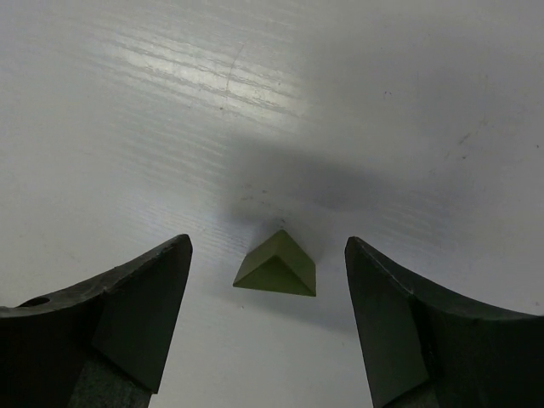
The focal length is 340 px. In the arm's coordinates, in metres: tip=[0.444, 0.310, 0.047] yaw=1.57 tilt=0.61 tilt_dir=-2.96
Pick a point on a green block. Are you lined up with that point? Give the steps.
Green block: pixel (276, 267)
Spot straight below the gripper: (274, 226)
Offset right in the image ≈ 0.005 m
Offset up in the image ≈ -0.010 m
Image right, in the arm's axes = (cos(yaw), sin(yaw)) = (cos(1.57), sin(1.57)) = (0.001, 1.000)
Image up, in the arm's axes = (-sin(yaw), cos(yaw)) = (-1.000, 0.001)
Move = offset right · image right + offset up · image up = 0.005 · (0.001, 1.000) + (-0.010) · (-1.000, 0.001) = (0.010, 0.005) m
New position = tip + move = (0.444, 0.310) + (0.010, 0.005) = (0.454, 0.315) m
Distance to move = √(0.010² + 0.005²) = 0.011 m
Lined up (within 0.02 m)? 0.011 < 0.02, so yes
